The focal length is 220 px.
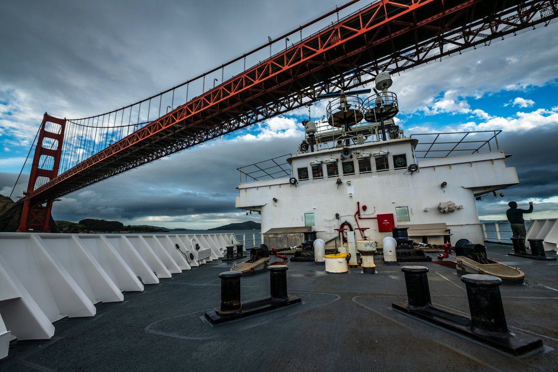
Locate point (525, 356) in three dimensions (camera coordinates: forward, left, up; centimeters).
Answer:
(229, -251, -174)

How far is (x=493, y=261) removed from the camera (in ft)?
20.1

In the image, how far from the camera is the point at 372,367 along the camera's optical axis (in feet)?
7.23

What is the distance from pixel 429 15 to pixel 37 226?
73111 mm

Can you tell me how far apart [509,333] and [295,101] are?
21.5m

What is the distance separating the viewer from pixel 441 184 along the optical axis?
1198 centimetres

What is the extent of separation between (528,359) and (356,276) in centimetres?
422

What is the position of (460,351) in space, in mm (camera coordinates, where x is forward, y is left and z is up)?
(2432, -1971, -1794)

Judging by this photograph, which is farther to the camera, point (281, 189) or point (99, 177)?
point (99, 177)

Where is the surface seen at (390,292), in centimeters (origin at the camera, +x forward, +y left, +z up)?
(479, -238, -227)

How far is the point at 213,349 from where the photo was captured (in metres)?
2.69

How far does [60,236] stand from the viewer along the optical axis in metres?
4.89

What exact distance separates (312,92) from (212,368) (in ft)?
69.3

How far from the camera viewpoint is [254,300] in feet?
14.5

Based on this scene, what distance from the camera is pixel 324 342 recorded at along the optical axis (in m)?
2.75

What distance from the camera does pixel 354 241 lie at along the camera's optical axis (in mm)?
7996

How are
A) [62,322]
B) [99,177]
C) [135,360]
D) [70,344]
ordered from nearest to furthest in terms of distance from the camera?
[135,360] < [70,344] < [62,322] < [99,177]

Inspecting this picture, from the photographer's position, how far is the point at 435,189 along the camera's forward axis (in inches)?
481

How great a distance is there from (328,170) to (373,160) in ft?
8.73

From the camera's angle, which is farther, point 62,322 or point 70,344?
point 62,322

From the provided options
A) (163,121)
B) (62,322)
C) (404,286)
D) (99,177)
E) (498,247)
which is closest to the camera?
(62,322)

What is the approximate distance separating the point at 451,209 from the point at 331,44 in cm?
1306

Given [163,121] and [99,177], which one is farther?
[99,177]
